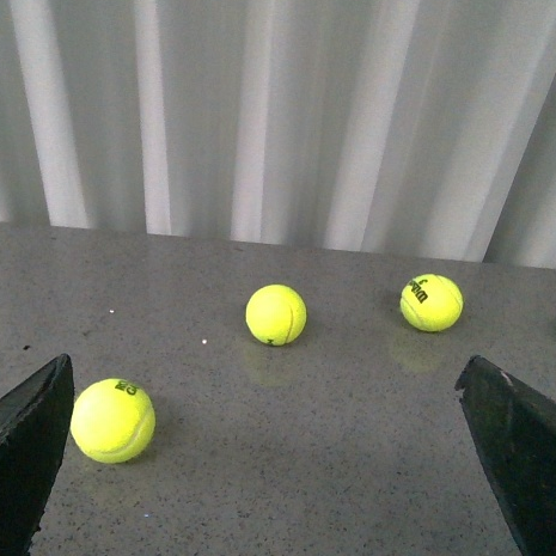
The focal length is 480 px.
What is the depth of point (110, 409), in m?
0.37
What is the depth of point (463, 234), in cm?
70.8
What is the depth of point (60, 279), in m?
0.62
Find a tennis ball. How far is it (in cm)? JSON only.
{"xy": [114, 420], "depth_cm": 36.7}
